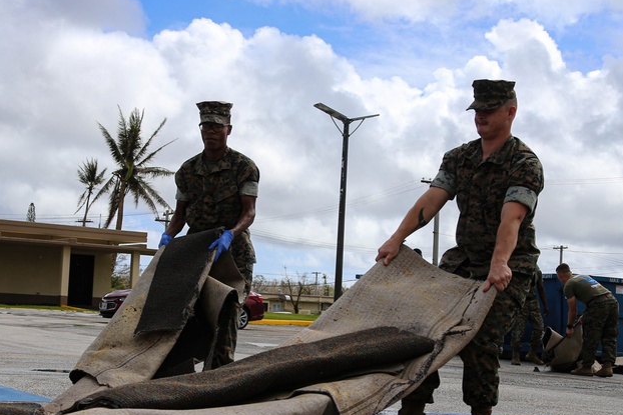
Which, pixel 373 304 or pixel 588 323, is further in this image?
pixel 588 323

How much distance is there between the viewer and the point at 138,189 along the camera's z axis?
4653 centimetres

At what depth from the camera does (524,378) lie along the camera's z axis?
35.7 feet

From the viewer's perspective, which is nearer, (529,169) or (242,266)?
(529,169)

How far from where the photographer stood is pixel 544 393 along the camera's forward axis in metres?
8.56

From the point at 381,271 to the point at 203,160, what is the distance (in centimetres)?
175

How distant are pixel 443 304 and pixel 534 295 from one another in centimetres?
1111

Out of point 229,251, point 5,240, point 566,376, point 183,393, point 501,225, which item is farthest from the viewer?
point 5,240

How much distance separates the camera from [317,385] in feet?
11.8

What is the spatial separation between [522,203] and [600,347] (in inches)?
559

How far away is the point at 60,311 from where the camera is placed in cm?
3028

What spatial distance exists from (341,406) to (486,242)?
4.86 ft

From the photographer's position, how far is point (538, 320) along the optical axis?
14.6 meters

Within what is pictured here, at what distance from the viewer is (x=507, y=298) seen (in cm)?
432

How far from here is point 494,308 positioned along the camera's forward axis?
4319 mm

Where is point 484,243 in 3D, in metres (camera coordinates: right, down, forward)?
(0.86, 0.18, 4.57)

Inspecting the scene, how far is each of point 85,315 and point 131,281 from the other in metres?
16.3

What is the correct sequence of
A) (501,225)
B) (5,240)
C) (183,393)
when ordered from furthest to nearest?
(5,240) → (501,225) → (183,393)

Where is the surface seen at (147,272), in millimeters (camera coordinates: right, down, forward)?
(-983, 391, 5442)

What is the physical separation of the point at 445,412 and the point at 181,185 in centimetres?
241

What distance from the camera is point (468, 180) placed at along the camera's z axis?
4698 mm

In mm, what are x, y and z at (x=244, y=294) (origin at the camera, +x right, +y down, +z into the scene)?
(-400, 524, 5456)

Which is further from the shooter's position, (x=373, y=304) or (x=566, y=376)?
(x=566, y=376)
